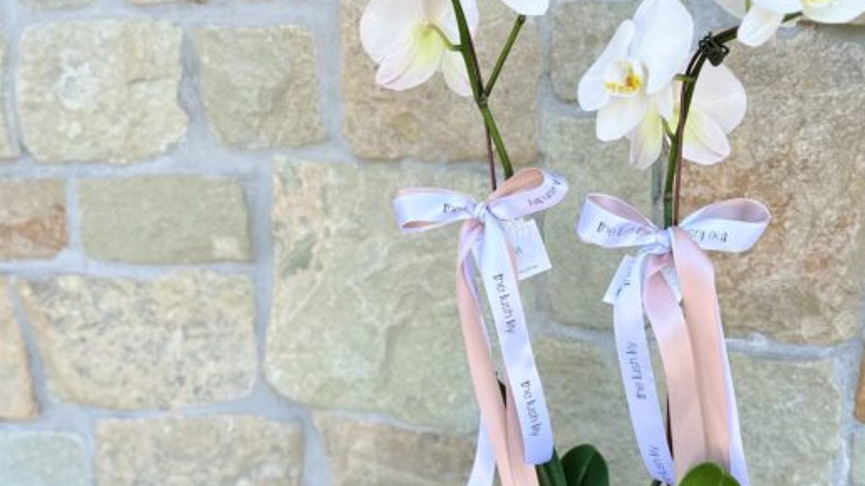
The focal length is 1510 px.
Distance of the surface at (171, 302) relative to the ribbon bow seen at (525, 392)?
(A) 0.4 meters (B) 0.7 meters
(A)
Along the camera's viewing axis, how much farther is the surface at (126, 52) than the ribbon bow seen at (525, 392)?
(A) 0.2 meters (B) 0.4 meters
(A)
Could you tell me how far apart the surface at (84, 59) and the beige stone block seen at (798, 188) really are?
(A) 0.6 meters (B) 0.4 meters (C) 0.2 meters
(A)
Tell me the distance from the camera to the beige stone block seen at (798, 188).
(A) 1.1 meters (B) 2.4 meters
(A)
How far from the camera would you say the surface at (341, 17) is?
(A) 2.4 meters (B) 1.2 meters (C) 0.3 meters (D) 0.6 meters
(B)
